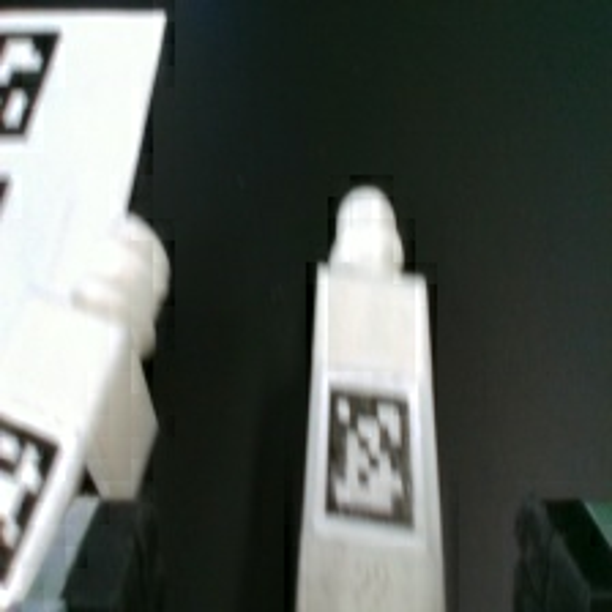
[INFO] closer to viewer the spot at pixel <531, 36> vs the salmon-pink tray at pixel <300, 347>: No salmon-pink tray in view
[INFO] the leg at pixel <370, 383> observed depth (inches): 4.1
